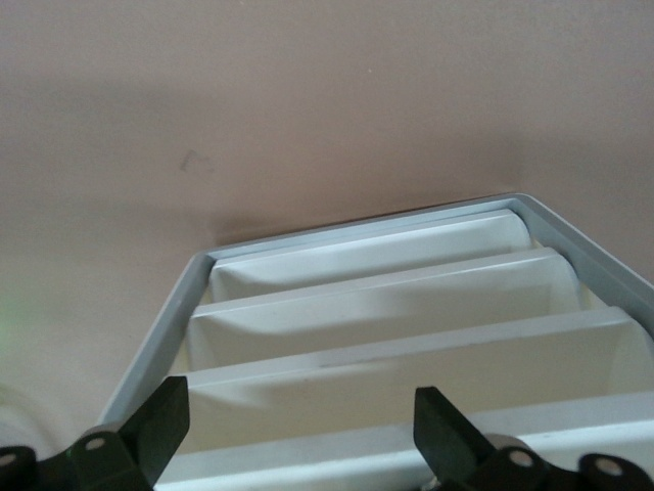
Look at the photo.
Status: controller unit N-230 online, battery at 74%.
**checking depth order, the surface at <132, 320> or the surface at <228, 320> nearer the camera?**
the surface at <228, 320>

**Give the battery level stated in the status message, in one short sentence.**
The battery level is 74%.

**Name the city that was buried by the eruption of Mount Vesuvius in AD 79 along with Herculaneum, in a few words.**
Pompeii

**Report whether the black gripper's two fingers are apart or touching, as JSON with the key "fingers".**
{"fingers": "apart"}

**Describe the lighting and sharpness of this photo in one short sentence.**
The photo is softly and rather dimly lit, with a slightly soft, grainy look.

**Is the camera more than 30 centimetres away from the drawer @ <337, 466>? True or false?**
false

**Checking: how far is the surface at <48, 142> from the drawer @ <337, 466>?**
about 32.3 centimetres

**Range to the surface at <48, 412>?**
about 46.9 centimetres

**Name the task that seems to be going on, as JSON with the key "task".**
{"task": "moving a gripper near a white, grey-framed unit with several tiers, possibly to work with its drawers"}

